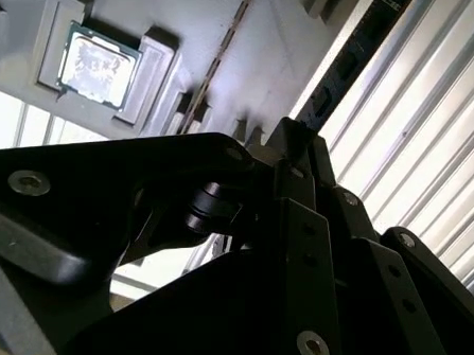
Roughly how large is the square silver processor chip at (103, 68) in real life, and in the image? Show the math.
True size ≈ 3.5 cm
Opposite edges: (65, 55), (132, 79)
Size in pixels = √((132 - 65)² + (79 - 55)²) = 71 px
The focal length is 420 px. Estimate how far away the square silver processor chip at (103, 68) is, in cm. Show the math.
Depth = focal length × true size / size in pixels = 420 × 3.5 / 71 = 20.7 cm
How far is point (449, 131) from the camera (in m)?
0.26
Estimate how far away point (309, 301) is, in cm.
7.1
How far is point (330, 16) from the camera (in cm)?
21.4
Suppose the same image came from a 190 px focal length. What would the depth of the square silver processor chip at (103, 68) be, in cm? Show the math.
Depth = focal length × true size / size in pixels = 190 × 3.5 / 71 = 9.4 cm
